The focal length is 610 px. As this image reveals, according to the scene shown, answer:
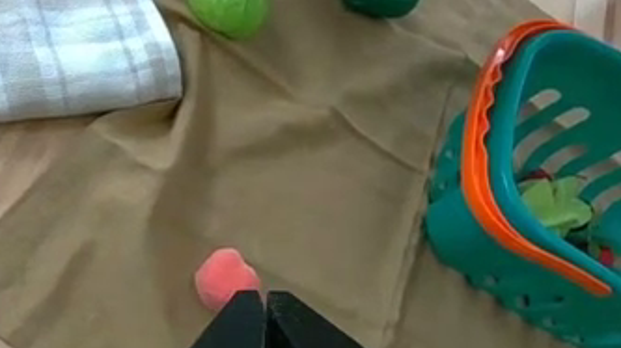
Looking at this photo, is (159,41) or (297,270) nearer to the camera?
(159,41)

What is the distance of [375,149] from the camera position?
0.42 m

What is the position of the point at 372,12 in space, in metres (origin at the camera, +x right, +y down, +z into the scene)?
(0.042, -0.115, 0.453)

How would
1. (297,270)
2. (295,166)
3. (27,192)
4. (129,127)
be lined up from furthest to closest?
1. (295,166)
2. (297,270)
3. (129,127)
4. (27,192)

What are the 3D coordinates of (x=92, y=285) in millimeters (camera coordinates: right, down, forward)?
(-110, 56, 291)

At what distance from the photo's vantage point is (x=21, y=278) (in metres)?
0.28

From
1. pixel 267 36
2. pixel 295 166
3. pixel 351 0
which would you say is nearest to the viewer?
pixel 295 166

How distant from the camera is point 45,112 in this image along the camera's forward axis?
0.990 feet

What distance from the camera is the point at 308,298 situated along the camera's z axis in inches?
13.85

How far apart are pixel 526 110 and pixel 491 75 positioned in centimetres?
9.8

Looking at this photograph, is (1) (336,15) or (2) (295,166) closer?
(2) (295,166)

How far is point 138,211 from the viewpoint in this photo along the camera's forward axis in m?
0.30

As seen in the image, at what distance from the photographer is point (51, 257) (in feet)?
0.94

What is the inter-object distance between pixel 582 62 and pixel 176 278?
0.945 feet

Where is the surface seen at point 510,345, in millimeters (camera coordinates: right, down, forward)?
(129, 113, 413)

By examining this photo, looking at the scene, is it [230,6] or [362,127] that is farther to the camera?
[362,127]

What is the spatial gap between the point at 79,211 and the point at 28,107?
5.9 centimetres

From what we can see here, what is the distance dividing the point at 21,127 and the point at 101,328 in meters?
0.12

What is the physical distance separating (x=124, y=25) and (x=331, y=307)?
0.657ft

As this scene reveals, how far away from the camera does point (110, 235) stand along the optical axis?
0.30 m

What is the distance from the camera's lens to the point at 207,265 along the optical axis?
12.18 inches

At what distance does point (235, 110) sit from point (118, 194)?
10.0cm

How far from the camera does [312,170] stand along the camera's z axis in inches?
15.24
